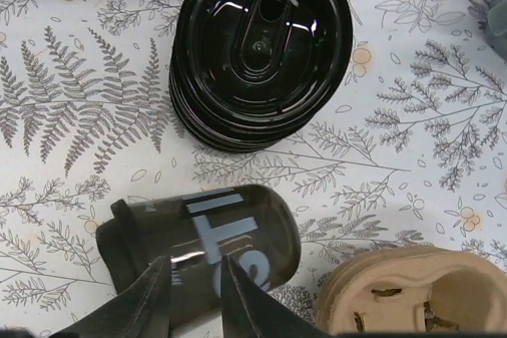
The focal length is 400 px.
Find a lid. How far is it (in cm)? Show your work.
Location: (264, 40)
Opposite edges: (172, 60), (348, 60)
Span in pixels = 348 − 172 = 176 px
Physical span ≈ 9.1 cm
Distance from the camera = focal length × physical span / span in pixels = 400 × 9.1 / 176 = 20.7 cm
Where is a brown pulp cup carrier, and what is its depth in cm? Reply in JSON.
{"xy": [369, 298], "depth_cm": 25.8}
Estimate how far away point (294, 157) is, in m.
0.279
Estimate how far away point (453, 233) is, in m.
0.286
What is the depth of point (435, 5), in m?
0.275
